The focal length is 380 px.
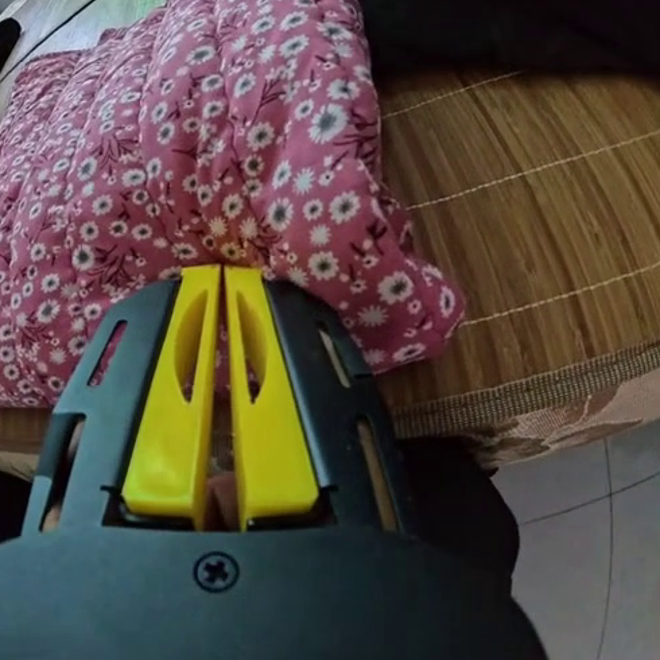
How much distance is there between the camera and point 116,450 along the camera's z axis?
6.3 centimetres

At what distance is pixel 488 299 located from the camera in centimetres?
22.6

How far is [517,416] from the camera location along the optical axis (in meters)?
0.21

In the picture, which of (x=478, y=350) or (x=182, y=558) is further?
(x=478, y=350)

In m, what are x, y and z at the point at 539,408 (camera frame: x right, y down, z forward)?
(0.125, 0.047, 0.208)

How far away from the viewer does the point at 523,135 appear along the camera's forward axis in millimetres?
234

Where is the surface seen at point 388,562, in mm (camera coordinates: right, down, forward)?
(11, 36, 54)

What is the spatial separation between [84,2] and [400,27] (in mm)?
795

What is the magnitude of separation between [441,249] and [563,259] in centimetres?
8.0

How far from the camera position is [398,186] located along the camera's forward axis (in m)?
0.26

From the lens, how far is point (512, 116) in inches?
9.37

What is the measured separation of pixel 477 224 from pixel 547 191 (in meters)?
0.06

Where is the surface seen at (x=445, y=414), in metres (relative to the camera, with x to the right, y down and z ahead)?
(0.069, 0.049, 0.221)

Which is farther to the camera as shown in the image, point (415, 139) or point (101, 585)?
point (415, 139)

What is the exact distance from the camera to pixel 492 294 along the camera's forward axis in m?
0.23

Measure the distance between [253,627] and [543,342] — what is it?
0.22 meters

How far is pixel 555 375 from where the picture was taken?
0.682ft

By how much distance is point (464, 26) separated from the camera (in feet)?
0.76

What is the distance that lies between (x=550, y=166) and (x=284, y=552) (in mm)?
274

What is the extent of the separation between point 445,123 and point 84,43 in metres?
0.65

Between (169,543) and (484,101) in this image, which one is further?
(484,101)
